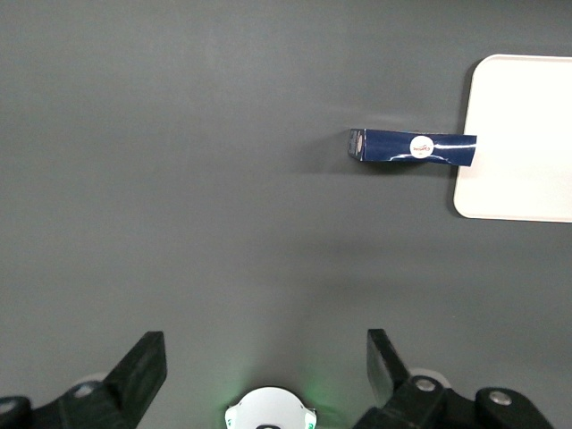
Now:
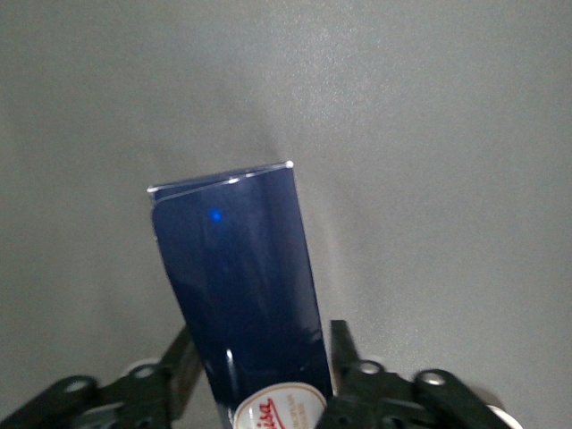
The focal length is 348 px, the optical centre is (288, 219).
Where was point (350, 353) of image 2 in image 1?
on the gripper
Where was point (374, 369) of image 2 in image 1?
on the gripper
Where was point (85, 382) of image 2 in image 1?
on the gripper
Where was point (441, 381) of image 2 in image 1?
on the gripper
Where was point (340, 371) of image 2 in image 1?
on the gripper
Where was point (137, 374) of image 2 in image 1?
on the gripper
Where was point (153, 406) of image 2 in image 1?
on the gripper
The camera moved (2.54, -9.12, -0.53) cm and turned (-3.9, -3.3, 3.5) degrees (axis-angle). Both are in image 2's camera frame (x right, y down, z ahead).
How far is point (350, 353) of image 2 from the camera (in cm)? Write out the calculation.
Match in image 1: it moves with the camera, so can't triangulate
Depth: about 12.4 cm
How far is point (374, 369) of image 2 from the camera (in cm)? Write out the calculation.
Match in image 1: it moves with the camera, so can't triangulate
Depth: about 11.1 cm
